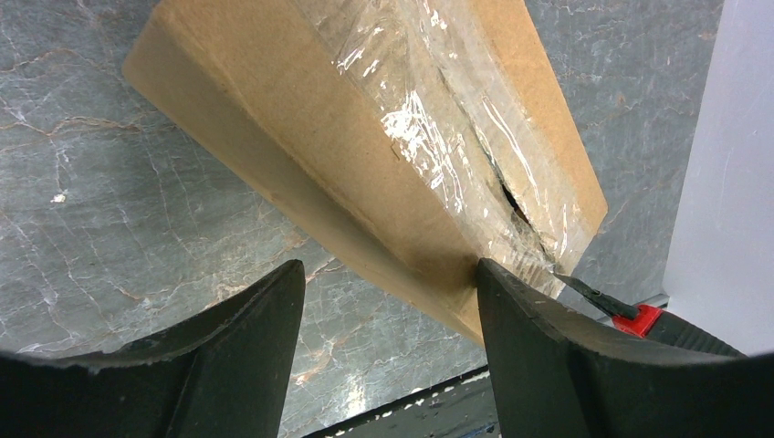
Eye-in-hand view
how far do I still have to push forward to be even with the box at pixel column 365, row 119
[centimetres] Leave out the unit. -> 0.8
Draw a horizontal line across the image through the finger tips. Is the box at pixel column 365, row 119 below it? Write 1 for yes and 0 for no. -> 0
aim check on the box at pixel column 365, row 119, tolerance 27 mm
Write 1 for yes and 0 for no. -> 0
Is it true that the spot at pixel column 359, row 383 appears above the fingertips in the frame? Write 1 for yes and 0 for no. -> 0
